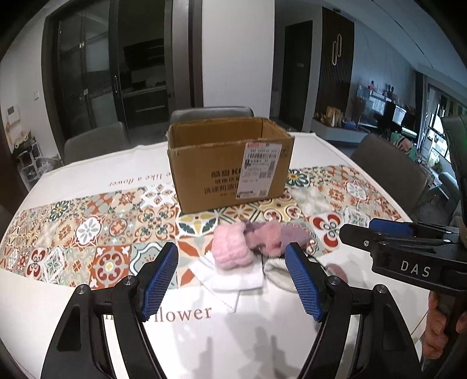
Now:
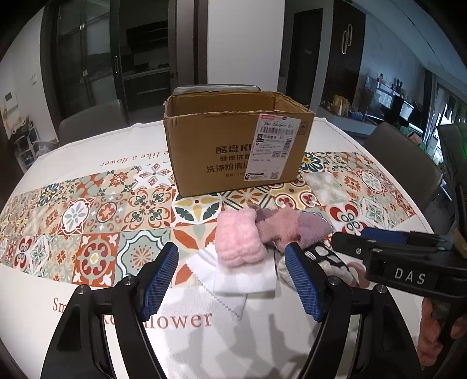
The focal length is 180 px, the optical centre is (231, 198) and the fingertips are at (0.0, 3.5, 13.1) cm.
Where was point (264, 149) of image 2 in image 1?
[252, 171]
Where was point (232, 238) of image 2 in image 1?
[225, 246]
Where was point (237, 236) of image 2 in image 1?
[228, 244]
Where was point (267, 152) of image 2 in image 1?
[254, 174]
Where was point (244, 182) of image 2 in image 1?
[236, 200]
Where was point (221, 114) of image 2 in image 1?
[214, 146]
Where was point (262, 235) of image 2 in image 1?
[250, 243]
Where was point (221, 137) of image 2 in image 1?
[215, 164]
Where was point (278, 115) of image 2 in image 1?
[262, 142]
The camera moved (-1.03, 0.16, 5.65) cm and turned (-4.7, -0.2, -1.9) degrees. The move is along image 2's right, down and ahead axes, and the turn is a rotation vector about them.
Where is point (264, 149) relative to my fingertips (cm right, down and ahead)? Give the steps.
Match in image 1: (252, 171)
Lens distortion: too large to triangulate
Depth ≈ 27.5 cm
Right of the camera ≈ 5.3 cm
Down from the camera ≈ -7.8 cm
From the fingertips = (right, down, depth) − fingertips = (5.3, -7.8, 27.5) − (0.0, 3.5, 13.1) = (5.3, -11.3, 14.4) cm
Is that point where the fingertips would close? no
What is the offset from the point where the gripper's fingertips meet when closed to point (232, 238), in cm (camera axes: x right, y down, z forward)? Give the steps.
Match in image 1: (225, 246)
Lens distortion: small
With the camera's turn undone = (225, 246) rotated by (4.7, 0.2, 1.9) degrees = (224, 230)
Disparity in x = 224 − 232 = -8 px, too small to triangulate
Depth ≈ 19.4 cm
Right of the camera = (x − centre x) × depth ÷ focal length = (232 − 231) × 19.4 ÷ 180 = 0.1 cm
Down from the camera = (y − centre y) × depth ÷ focal length = (238 − 198) × 19.4 ÷ 180 = 4.3 cm
From the fingertips = (right, down, depth) − fingertips = (0.1, 4.3, 19.4) − (0.0, 3.5, 13.1) = (0.1, 0.8, 6.3) cm
Is that point where the fingertips would close? no
